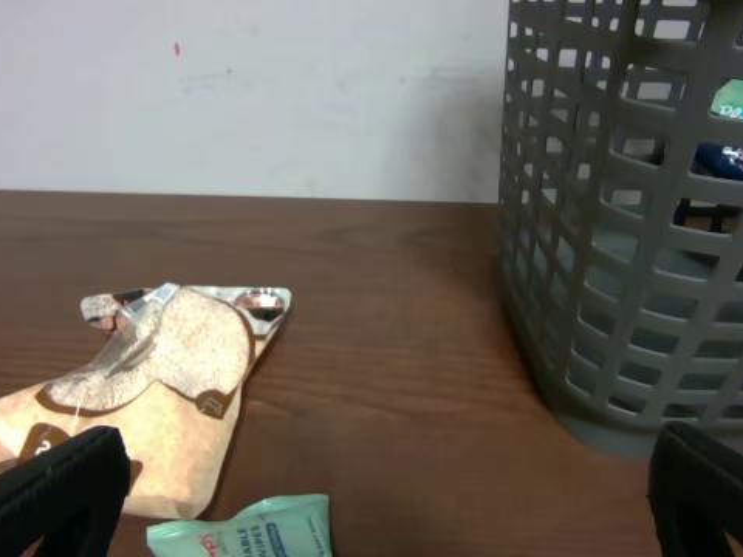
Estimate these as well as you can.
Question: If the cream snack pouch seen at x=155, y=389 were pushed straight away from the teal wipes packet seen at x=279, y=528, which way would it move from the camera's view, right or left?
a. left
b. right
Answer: a. left

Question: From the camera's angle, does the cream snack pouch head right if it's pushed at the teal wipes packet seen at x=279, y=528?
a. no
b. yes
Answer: b. yes

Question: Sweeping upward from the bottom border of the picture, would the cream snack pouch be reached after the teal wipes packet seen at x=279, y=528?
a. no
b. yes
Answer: b. yes

